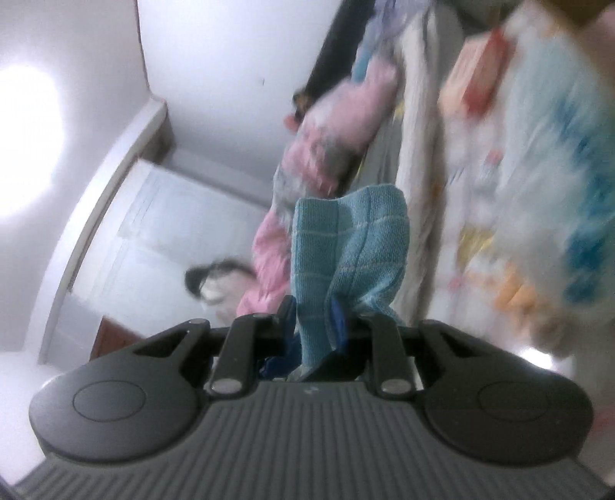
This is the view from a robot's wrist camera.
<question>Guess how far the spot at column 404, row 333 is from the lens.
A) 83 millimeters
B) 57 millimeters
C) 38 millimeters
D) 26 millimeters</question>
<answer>A)</answer>
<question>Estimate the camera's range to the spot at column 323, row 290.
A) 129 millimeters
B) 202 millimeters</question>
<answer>A)</answer>
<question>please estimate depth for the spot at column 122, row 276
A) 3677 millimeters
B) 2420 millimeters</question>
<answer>B)</answer>
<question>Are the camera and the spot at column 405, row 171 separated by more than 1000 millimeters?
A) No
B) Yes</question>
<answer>A)</answer>
